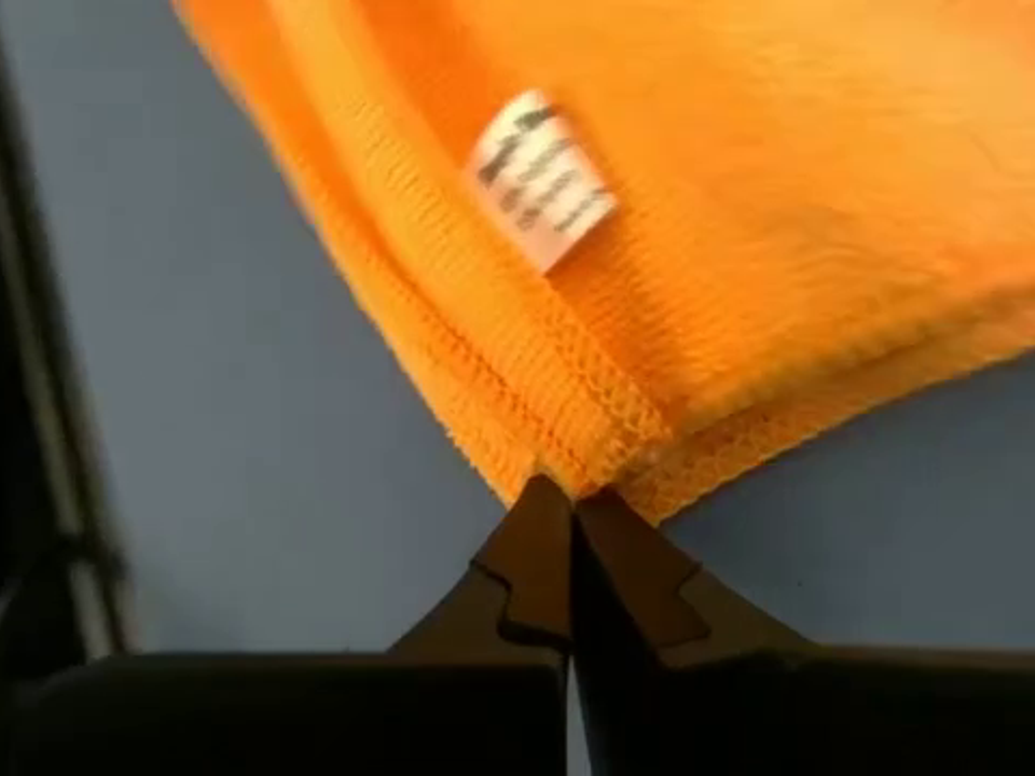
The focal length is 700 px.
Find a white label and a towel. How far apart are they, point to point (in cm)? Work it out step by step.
White label: pixel (546, 177), depth: about 10.4 cm
Towel: pixel (833, 240), depth: about 9.2 cm
Offset across the image: about 3.9 cm
Depth offset = 10.4 - 9.2 = 1.2 cm
Distance = sqrt(offset across the image^2 + depth offset^2) = sqrt(3.9^2 + 1.2^2) = 4.1 cm
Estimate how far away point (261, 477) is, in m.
0.142
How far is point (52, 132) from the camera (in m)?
0.172
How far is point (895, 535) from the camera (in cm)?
10.0
